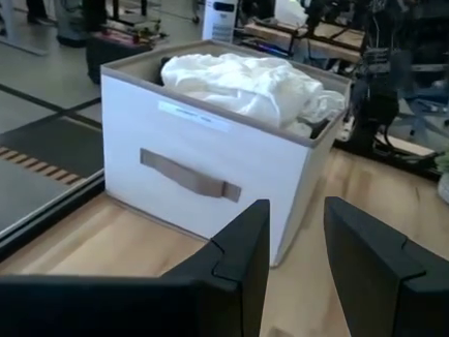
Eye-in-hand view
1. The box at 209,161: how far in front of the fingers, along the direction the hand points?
29.0 cm
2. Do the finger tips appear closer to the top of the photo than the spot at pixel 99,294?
yes
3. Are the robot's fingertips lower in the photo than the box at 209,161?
yes
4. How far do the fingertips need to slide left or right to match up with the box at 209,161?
left 7.8 cm
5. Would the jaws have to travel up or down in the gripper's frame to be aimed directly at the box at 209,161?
down
